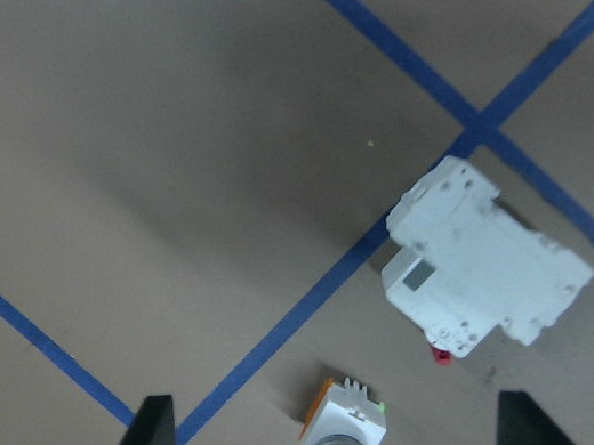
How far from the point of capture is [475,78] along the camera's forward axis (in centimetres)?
24.9

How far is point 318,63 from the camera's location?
255 mm

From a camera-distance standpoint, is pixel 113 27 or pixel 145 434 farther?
pixel 113 27

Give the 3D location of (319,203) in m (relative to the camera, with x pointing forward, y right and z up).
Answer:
(0.267, 0.011, 0.010)

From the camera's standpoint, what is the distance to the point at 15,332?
0.291 m

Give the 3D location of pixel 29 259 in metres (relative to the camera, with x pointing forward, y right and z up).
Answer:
(0.286, -0.146, -0.020)

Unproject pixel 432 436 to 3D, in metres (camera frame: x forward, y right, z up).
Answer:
(0.283, 0.072, -0.113)

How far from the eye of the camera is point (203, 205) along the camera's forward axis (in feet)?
0.893

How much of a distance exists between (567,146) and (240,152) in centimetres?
15.8

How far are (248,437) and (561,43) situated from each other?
256mm

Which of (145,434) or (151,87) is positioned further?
(151,87)

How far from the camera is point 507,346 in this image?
0.886ft

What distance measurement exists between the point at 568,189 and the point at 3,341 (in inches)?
12.08

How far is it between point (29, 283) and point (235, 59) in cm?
16.6

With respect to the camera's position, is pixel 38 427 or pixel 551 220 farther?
pixel 38 427

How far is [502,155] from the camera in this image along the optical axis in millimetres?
254

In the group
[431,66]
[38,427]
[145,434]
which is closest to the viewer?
[145,434]

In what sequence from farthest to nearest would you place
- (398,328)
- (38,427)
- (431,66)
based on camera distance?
(38,427) > (398,328) > (431,66)

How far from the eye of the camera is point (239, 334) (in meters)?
0.283

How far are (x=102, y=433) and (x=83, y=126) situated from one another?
0.558 feet

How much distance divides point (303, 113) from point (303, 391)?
0.147m

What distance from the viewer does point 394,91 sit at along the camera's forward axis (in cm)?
25.4

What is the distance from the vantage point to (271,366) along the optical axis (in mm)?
284
